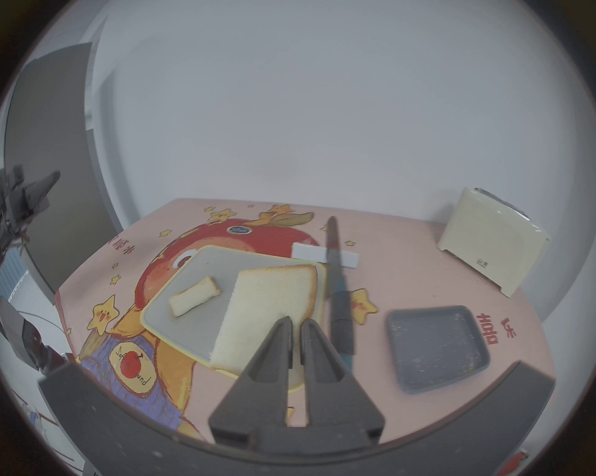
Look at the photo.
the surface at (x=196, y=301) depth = 203 millimetres
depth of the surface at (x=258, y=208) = 482 millimetres
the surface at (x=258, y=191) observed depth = 507 millimetres
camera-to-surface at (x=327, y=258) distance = 263 millimetres
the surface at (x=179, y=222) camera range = 417 millimetres
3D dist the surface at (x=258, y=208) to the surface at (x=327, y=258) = 302 millimetres
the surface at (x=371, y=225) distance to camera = 396 millimetres
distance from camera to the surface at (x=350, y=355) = 117 millimetres
